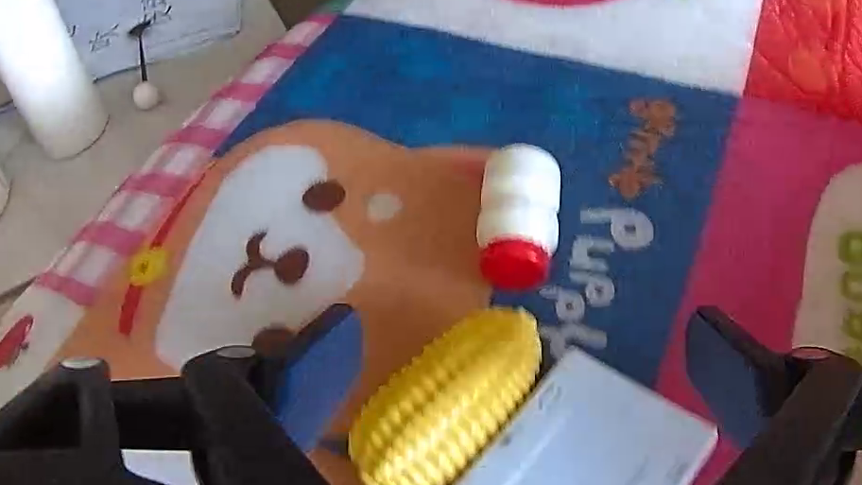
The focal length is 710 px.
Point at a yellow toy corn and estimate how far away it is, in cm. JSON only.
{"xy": [425, 424], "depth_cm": 16.7}
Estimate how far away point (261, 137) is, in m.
0.288
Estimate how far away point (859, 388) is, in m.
0.081
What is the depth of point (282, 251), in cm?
24.2
